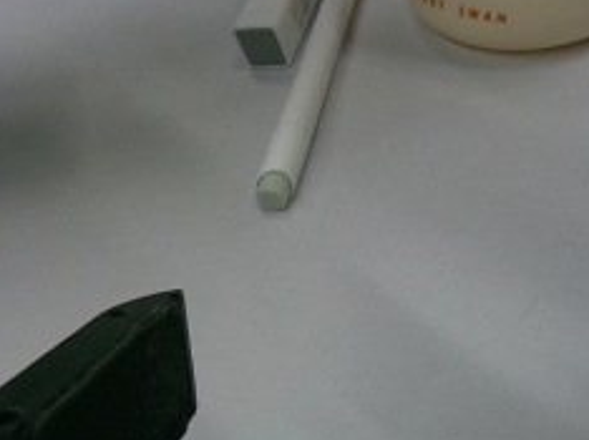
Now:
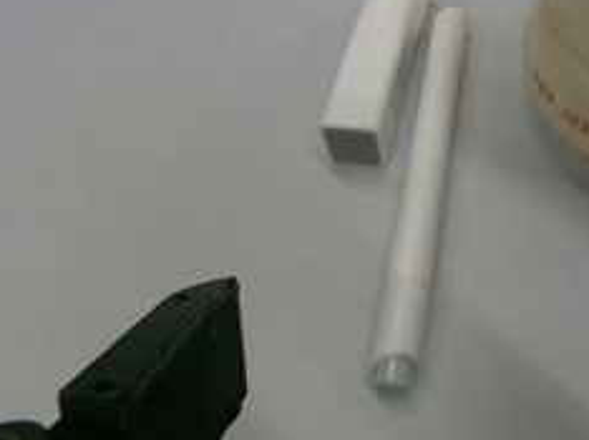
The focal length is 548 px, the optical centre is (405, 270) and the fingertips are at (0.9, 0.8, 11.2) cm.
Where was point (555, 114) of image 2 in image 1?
out of view
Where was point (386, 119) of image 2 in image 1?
[287, 22]
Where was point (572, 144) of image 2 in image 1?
[433, 25]
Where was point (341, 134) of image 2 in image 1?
[250, 36]
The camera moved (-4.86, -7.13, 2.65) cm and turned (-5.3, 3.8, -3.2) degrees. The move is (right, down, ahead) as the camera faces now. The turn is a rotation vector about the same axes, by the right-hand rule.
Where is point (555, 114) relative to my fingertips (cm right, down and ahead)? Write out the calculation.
Match in image 1: out of view, so can't triangulate
Depth by eye: about 16.4 cm
Right of the camera = (x - centre x) * depth / focal length = (555 - 405) * 16.4 / 548 = 4.5 cm
Down from the camera = (y - centre y) * depth / focal length = (114 - 270) * 16.4 / 548 = -4.7 cm
Offset = (right, down, depth) - fingertips = (4.5, -4.7, 16.4) - (0.9, 0.8, 11.2) = (3.6, -5.5, 5.2) cm
Is that point where the fingertips would close? no
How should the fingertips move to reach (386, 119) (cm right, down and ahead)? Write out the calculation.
Match in image 1: (287, 22)
Lens distortion: small
With the camera's turn undone = (287, 22) rotated by (5.3, -3.8, 3.2) degrees = (258, -55)
Shift in y = -55 - 119 = -174 px
Pixels from centre = -55 - 270 = -325 px
Depth = (focal length * move down - pixels from centre * move ahead) / shift = (548 * (-7.13) - (-325) * 2.65) / (-174) = (-3907.24 - (-861.25)) / (-174) = -3045.99 / (-174) = 17.5 cm
Right of the camera = (x - centre x) * depth / focal length = (386 - 405) * 17.5 / 548 = -0.6 cm
Down from the camera = (y - centre y) * depth / focal length = (119 - 270) * 17.5 / 548 = -4.8 cm
Offset = (right, down, depth) - fingertips = (-0.6, -4.8, 17.5) - (0.9, 0.8, 11.2) = (-1.5, -5.6, 6.3) cm
Is that point where the fingertips would close? no
